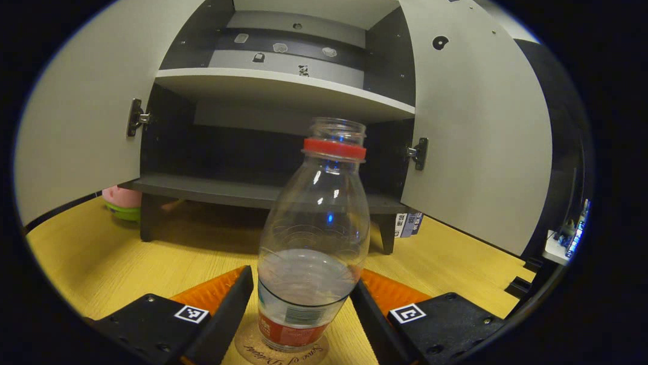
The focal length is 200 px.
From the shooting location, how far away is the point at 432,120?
0.28 m

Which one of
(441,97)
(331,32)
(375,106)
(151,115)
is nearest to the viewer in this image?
(151,115)

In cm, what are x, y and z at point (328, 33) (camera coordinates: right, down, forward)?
(3.8, -56.6, 46.6)

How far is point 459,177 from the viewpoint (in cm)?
23.6

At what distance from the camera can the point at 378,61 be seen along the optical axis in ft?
1.46

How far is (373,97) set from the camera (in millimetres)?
288

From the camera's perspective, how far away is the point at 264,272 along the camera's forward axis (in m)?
0.10

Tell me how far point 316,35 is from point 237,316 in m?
0.74

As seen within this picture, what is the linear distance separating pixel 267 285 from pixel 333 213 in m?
0.07

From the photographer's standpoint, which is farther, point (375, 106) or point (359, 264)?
point (375, 106)

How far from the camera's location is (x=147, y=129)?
0.20m

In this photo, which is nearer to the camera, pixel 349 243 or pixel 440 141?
pixel 349 243

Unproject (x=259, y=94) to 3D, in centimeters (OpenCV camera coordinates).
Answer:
(-11.9, -19.1, 31.8)

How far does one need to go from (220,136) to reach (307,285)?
1.616 feet

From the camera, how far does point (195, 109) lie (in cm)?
39.9

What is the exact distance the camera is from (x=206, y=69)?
0.20 m

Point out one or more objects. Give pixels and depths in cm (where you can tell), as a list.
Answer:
- cabinet [278, 86]: 26.5 cm
- clear plastic bottle [311, 239]
- dark bottom shelf [230, 191]: 27.7 cm
- round coaster [285, 358]

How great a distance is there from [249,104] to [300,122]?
15.0cm
